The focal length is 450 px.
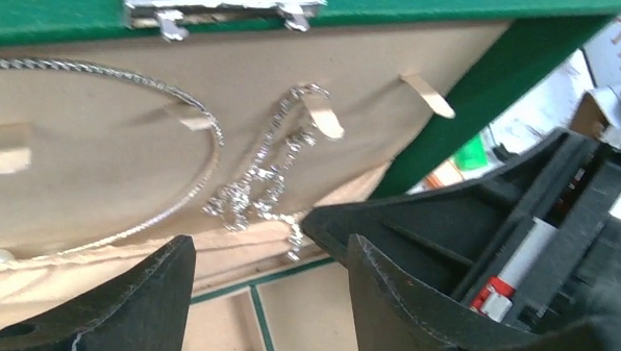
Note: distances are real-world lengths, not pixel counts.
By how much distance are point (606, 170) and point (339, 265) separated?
0.466 feet

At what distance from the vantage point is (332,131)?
0.13 meters

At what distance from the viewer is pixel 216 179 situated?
17.0cm

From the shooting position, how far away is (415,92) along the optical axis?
166mm

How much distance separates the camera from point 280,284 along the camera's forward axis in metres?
0.25

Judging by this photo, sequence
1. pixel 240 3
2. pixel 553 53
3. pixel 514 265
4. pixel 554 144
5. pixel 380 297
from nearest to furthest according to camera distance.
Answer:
1. pixel 240 3
2. pixel 380 297
3. pixel 553 53
4. pixel 514 265
5. pixel 554 144

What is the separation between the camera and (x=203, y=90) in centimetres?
11.8

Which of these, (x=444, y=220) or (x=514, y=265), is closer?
(x=514, y=265)

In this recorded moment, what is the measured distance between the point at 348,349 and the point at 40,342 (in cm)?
22.0

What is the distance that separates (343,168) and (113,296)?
5.14 inches

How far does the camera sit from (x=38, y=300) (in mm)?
173

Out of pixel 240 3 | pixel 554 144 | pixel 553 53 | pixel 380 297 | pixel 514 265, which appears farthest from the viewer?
pixel 554 144

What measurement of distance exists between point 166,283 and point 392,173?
5.45 inches

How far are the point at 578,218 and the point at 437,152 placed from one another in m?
0.06

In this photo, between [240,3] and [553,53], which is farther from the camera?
[553,53]

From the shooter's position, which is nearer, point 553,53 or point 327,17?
point 327,17

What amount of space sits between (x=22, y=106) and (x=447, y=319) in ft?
0.32

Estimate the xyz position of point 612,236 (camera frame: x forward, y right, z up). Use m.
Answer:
(0.165, 0.109, -0.022)

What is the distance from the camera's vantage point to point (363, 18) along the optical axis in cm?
8.6

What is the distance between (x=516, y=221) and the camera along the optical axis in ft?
0.58

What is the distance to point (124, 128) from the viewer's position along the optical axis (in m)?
0.12

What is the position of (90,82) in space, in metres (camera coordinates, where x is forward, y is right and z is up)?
(0.099, -0.049, 0.021)

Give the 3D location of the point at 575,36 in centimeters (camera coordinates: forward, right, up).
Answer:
(13.2, 7.6, 4.0)
